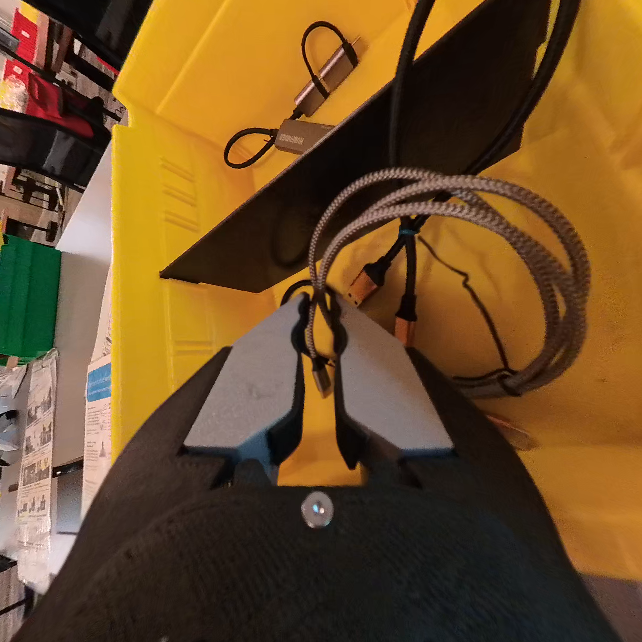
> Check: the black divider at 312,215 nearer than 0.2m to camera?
Yep
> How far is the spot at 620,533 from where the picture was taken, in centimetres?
It's about 7.0cm away.
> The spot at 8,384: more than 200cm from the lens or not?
Nope
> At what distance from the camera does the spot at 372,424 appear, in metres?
Somewhere near 0.069m.
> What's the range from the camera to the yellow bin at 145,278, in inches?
It's about 6.3in away.
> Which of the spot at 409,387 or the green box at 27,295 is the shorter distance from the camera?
The spot at 409,387 is nearer the lens.
